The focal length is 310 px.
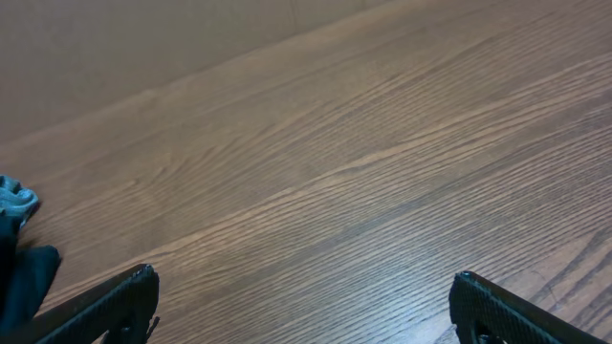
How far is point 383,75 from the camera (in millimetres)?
434

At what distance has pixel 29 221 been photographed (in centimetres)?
36.5

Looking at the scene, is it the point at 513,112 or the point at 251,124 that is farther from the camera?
the point at 251,124

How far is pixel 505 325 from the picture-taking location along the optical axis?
0.07 meters

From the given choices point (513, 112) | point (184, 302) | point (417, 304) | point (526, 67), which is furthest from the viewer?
point (526, 67)

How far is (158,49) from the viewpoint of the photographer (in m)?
0.53

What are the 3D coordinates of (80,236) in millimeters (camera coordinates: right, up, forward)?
(-242, -68, 330)

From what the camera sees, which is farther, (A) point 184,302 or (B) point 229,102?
(B) point 229,102

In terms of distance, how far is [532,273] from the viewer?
0.702 ft

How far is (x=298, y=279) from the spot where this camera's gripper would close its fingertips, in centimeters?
15.9

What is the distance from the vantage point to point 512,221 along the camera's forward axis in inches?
9.60

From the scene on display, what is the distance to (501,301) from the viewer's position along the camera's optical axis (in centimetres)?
7.3

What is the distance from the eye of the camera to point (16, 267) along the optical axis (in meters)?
0.27

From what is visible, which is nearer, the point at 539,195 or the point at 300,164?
the point at 539,195

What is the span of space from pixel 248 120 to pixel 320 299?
267 mm

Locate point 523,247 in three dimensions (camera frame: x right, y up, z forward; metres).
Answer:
(0.160, -0.056, 0.228)

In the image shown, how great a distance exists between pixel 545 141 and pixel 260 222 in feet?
0.92

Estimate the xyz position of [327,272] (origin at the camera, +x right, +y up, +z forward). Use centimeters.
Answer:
(1.6, -7.9, 24.5)

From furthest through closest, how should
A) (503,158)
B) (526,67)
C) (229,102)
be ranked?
(229,102) → (526,67) → (503,158)

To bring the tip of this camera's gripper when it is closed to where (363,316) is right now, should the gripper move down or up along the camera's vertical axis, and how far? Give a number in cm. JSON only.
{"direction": "down", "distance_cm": 6.7}

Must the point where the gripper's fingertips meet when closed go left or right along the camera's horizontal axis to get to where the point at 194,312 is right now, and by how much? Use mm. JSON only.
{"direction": "left", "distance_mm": 88}

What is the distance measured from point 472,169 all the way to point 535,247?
86 millimetres

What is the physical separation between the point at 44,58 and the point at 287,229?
0.49 meters

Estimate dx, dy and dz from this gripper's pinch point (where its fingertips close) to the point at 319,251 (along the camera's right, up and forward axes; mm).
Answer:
(12, -32, 164)

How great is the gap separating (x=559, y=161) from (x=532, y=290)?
0.13 metres

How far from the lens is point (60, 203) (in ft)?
1.24

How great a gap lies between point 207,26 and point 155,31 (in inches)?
3.31
